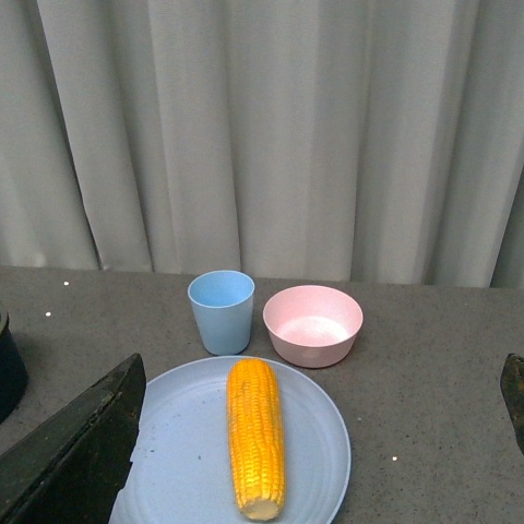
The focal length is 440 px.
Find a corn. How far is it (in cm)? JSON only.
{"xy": [258, 436], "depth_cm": 37.4}
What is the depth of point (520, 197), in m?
0.625
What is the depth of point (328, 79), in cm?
52.2
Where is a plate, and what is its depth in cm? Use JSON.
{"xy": [186, 460], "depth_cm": 40.4}
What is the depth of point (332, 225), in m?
0.634
